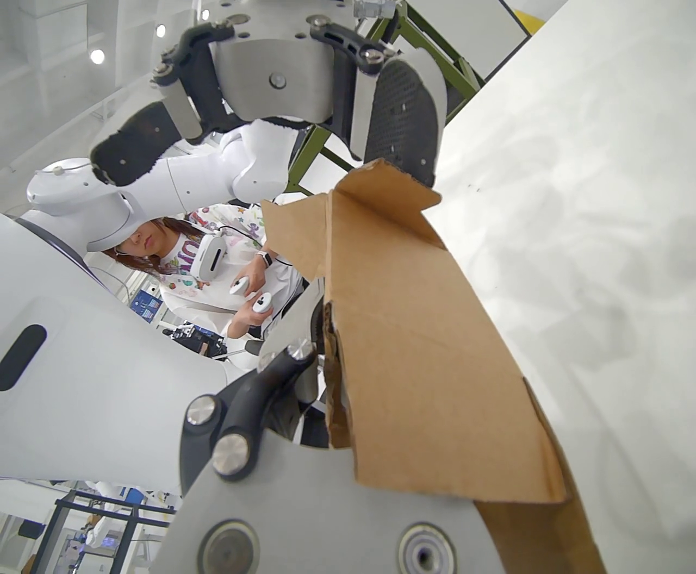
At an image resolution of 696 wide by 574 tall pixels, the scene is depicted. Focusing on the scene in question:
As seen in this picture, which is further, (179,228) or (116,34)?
(116,34)

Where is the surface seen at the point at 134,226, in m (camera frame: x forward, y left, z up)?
(0.438, 0.354, 0.083)

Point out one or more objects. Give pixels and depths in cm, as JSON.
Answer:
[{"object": "carton", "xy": [413, 354], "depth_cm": 7.7}]

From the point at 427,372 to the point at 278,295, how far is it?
857 millimetres

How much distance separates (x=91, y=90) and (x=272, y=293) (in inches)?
216.98

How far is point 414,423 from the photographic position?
2.46 inches

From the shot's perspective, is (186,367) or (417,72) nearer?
(417,72)

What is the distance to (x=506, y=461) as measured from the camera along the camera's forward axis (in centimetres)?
6.6

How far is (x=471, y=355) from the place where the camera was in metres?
0.088

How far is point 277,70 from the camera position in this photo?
11.9 cm

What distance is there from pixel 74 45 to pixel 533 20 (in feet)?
17.644

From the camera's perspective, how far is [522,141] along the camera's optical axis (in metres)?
0.301

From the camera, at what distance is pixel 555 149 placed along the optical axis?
25.8 centimetres

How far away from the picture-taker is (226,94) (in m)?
0.129

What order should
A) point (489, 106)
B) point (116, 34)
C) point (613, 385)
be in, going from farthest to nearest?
point (116, 34) > point (489, 106) > point (613, 385)

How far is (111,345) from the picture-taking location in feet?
1.057

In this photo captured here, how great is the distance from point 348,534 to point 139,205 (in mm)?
519

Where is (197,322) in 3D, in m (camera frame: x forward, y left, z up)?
(0.918, 0.506, -0.168)
